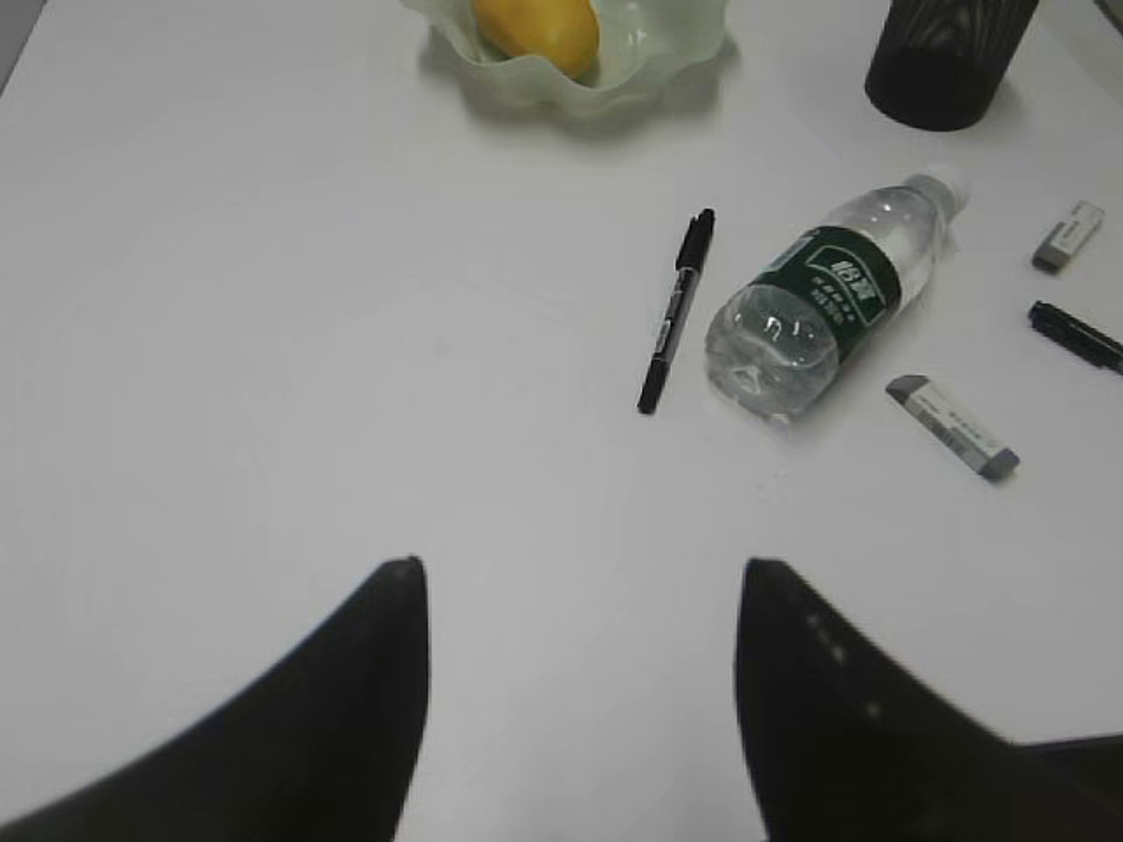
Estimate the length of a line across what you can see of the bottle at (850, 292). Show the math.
Actual span ≈ 5.5 cm
Edges: (797, 240), (882, 323)
Span in pixels = √((882 − 797)² + (323 − 240)²) = 119 px
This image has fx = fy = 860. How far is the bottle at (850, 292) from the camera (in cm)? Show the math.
Depth = focal length × actual span / span in pixels = 860 × 5.5 / 119 = 39.7 cm
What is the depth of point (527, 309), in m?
0.448
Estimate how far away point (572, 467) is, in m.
0.392
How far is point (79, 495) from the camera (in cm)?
38.1
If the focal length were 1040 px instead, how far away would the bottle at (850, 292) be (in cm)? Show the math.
Depth = focal length × actual span / span in pixels = 1040 × 5.5 / 119 = 48.1 cm
